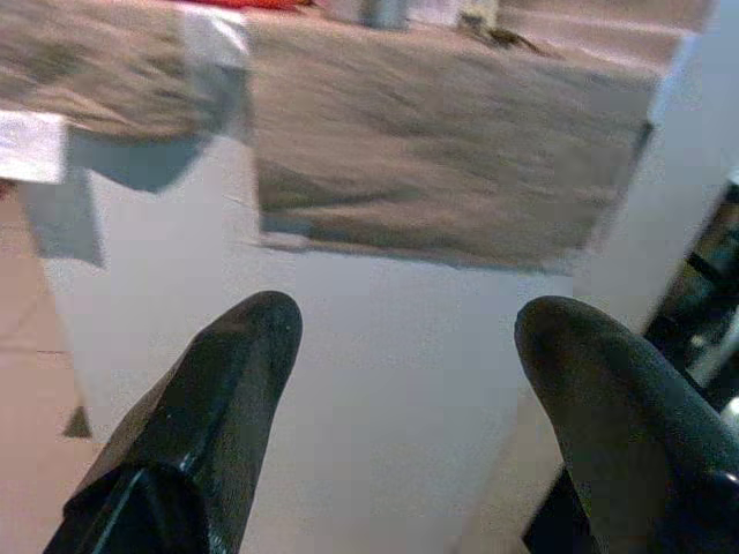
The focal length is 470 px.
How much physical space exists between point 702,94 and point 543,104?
0.138 m

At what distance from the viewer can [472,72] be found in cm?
36.4

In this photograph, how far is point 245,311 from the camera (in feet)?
0.300

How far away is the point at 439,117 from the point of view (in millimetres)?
382

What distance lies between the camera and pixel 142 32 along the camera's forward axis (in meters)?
0.332

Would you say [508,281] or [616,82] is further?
[508,281]

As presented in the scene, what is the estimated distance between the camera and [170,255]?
1.501ft

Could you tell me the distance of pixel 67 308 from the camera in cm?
48.8

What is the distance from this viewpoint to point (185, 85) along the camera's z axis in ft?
1.167

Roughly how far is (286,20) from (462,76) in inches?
5.43

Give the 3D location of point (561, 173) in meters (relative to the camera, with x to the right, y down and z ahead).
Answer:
(0.169, -0.092, 0.418)

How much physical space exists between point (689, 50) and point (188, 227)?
45.0cm

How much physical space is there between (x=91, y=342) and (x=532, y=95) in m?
0.508

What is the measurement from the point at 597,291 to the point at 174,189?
0.438m

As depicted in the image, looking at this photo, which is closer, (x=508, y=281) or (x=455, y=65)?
(x=455, y=65)

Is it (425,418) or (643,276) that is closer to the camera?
(643,276)

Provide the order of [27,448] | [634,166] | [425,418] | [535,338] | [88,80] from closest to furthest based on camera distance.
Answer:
[535,338], [88,80], [634,166], [425,418], [27,448]

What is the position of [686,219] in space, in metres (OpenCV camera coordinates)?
(0.309, -0.056, 0.460)

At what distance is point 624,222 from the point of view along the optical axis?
457 millimetres

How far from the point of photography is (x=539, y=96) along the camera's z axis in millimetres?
377

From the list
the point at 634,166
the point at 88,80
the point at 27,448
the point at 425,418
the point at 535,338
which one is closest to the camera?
the point at 535,338

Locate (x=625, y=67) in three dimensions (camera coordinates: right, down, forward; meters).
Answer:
(0.204, -0.168, 0.377)

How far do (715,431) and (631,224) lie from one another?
455 mm
